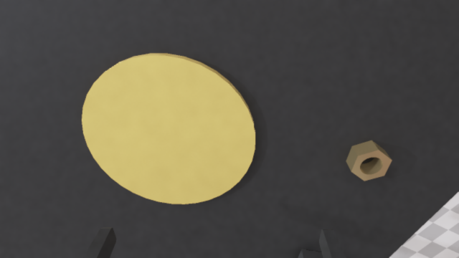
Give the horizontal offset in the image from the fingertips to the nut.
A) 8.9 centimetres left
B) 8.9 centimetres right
B) 8.9 centimetres right
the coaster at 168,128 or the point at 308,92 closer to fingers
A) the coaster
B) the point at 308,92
A) the coaster
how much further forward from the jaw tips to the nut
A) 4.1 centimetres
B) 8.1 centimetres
A) 4.1 centimetres
